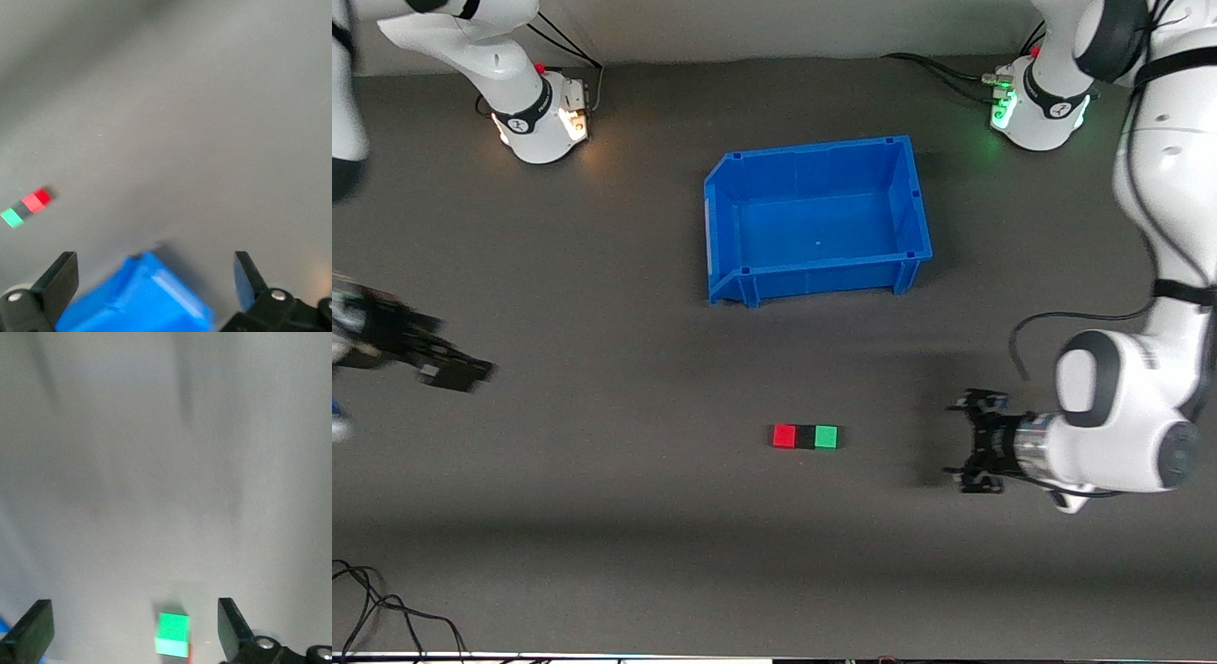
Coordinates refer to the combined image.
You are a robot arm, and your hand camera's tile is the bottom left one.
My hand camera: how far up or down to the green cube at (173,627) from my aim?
93 millimetres down.

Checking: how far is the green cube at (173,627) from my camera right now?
Approximately 336 millimetres.

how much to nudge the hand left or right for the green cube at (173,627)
34 millimetres to the right.

